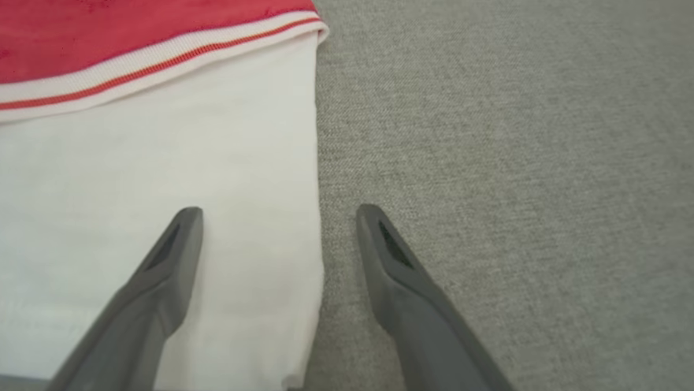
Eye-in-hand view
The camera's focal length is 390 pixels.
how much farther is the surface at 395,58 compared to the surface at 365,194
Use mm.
by 34 millimeters
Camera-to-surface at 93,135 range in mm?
It's roughly 114 millimeters from the lens.
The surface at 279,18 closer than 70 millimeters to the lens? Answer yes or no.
No
